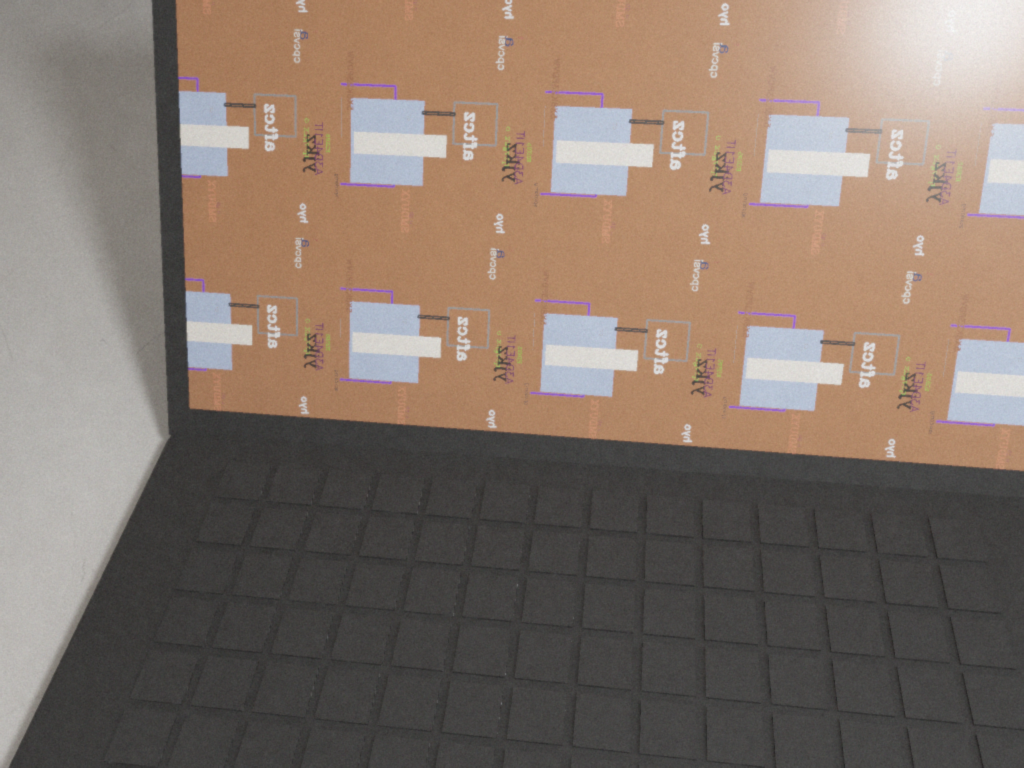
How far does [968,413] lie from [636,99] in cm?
15.5

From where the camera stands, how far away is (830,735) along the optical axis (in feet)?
0.900

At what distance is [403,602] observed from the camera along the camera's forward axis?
0.309m

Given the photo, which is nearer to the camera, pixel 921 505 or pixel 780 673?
pixel 780 673

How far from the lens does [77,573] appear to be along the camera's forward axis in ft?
1.097

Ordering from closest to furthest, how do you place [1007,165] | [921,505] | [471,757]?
[471,757] < [1007,165] < [921,505]

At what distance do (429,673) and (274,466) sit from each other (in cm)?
10.3

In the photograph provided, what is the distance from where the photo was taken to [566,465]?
13.66 inches

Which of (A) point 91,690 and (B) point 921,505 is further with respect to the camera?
(B) point 921,505

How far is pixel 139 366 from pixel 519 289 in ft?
0.579

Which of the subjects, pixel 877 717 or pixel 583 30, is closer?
pixel 877 717

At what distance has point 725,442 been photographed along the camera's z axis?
339 mm

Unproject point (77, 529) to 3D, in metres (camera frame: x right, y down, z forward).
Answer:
(-0.157, 0.053, 0.347)

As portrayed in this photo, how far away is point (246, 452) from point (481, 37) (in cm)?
17.0

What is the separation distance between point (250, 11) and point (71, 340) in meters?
0.175

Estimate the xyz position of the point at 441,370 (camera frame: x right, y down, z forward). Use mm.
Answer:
(-25, -5, 345)

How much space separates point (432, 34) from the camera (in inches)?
12.59

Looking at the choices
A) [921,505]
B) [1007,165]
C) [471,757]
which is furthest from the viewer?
[921,505]

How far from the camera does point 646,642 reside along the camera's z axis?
11.66 inches

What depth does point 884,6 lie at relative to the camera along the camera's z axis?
302 millimetres

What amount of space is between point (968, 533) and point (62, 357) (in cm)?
36.2

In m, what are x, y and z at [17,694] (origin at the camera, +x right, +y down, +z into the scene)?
(-0.156, 0.098, 0.303)

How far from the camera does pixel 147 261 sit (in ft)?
1.493
